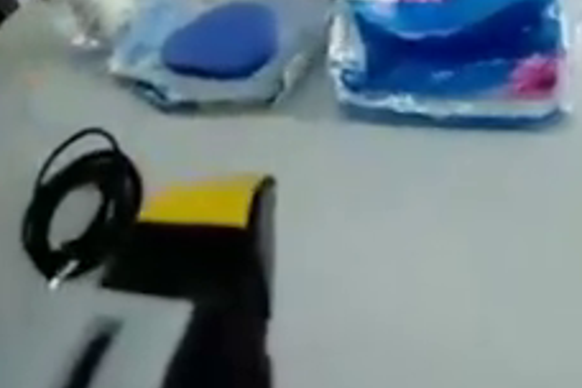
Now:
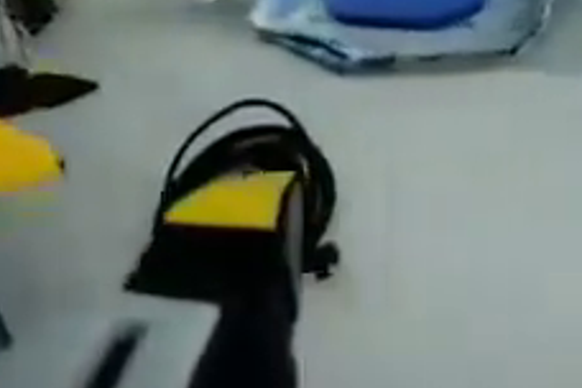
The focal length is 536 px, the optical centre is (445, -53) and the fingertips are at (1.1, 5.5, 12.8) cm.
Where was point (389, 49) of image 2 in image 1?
[195, 94]
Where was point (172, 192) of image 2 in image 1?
[38, 204]
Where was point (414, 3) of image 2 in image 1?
[222, 56]
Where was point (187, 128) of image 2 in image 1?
[49, 150]
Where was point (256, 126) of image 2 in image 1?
[98, 150]
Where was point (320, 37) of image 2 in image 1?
[153, 81]
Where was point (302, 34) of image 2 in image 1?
[142, 78]
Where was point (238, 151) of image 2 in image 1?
[92, 170]
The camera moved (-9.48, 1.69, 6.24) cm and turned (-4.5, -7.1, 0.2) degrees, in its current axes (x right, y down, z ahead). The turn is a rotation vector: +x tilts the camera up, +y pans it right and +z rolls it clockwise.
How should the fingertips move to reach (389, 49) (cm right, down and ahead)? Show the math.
In image 1: (195, 94)
Lens distortion: too large to triangulate
Depth by eye ~ 28.6 cm
Right of the camera = (x - centre x) * depth / focal length = (389 - 445) * 28.6 / 536 = -3.0 cm
Down from the camera = (y - centre y) * depth / focal length = (49 - (-53)) * 28.6 / 536 = 5.4 cm
Offset = (right, down, depth) - fingertips = (-3.0, 5.4, 28.6) - (1.1, 5.5, 12.8) = (-4.1, -0.1, 15.8) cm
Between the fingers? no
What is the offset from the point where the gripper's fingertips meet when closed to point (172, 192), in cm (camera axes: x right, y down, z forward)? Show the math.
In image 1: (38, 204)
Lens distortion: too large to triangulate
Depth by eye ~ 23.8 cm
Right of the camera ~ -14.6 cm
Down from the camera ~ 13.1 cm
Offset = (right, down, depth) - fingertips = (-14.6, 13.1, 23.8) - (1.1, 5.5, 12.8) = (-15.7, 7.6, 11.0) cm
Between the fingers? no
